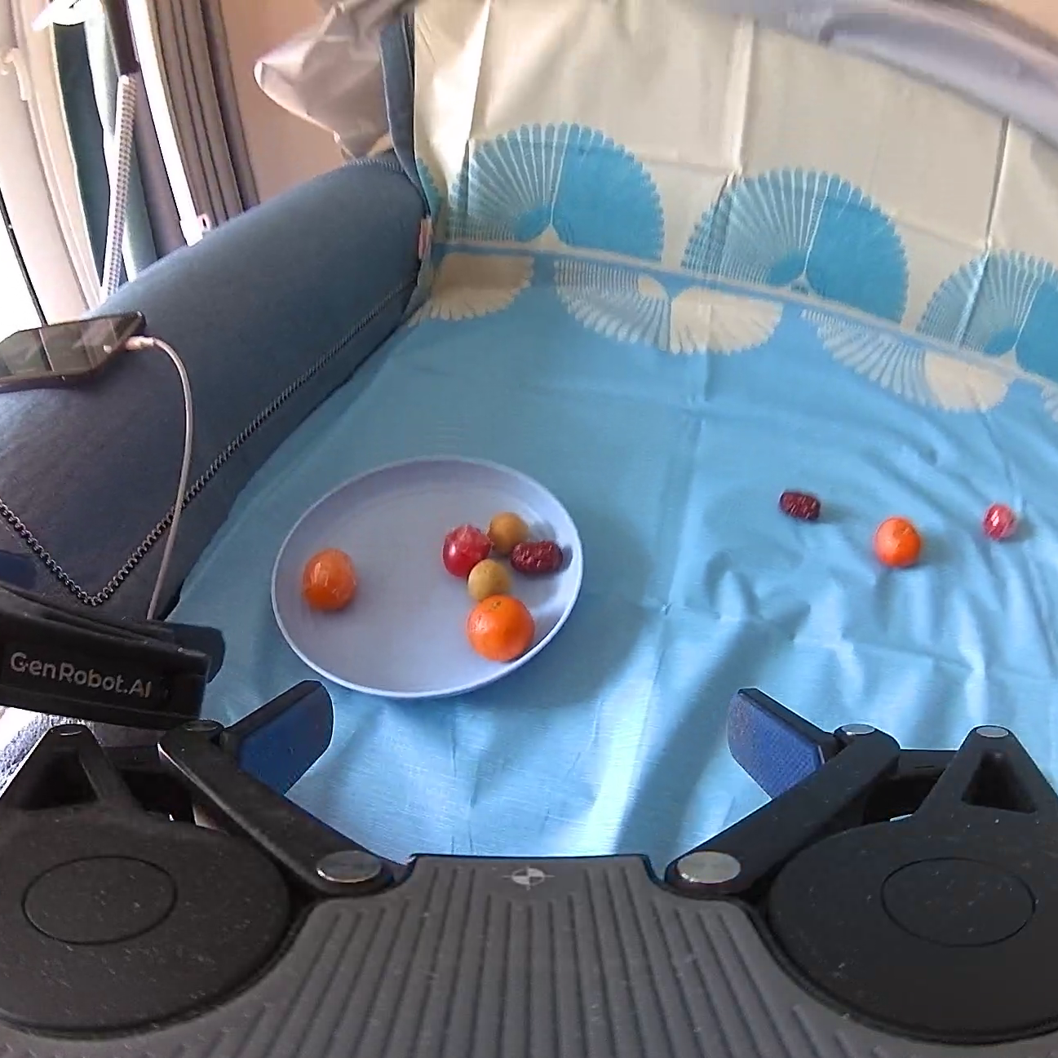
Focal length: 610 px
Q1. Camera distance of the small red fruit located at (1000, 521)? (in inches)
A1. The small red fruit located at (1000, 521) sits about 15.7 in away.

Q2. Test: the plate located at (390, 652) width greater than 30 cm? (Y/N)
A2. N.

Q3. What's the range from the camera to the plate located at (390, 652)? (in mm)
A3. Around 358 mm.

